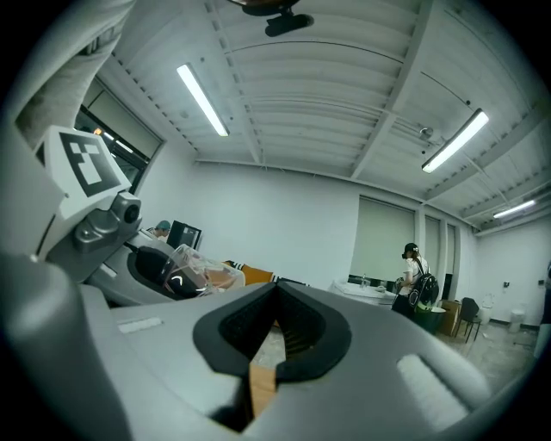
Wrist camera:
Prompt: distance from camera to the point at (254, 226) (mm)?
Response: 2372

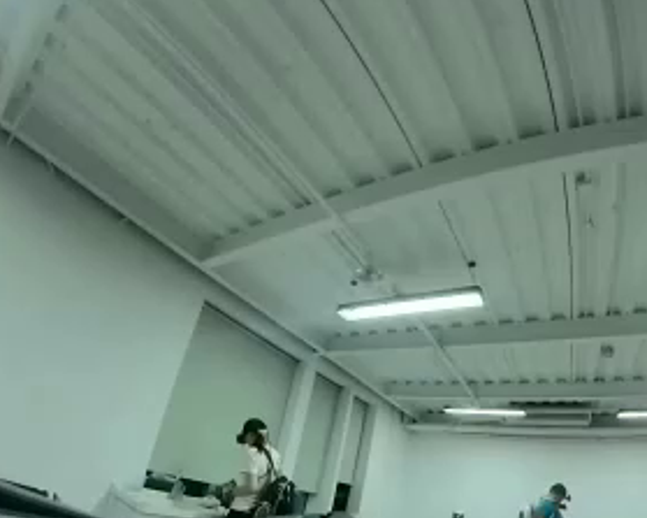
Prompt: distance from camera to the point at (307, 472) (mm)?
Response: 3644

